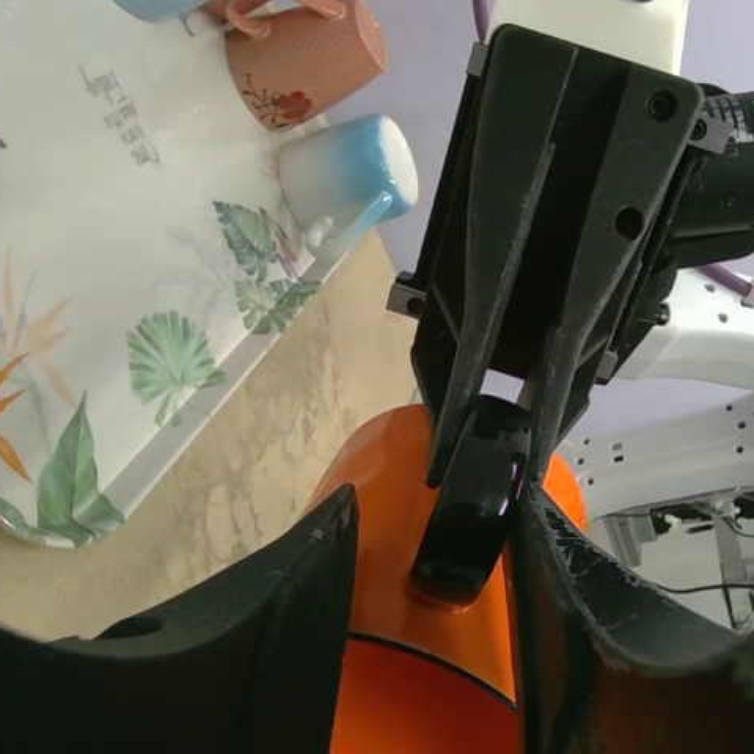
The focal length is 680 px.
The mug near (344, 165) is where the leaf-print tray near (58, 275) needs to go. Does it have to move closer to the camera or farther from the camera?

Farther

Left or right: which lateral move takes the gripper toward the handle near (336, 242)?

Left

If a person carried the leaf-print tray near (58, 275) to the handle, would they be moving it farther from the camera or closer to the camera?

Farther

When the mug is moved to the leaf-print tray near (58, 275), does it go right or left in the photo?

Left

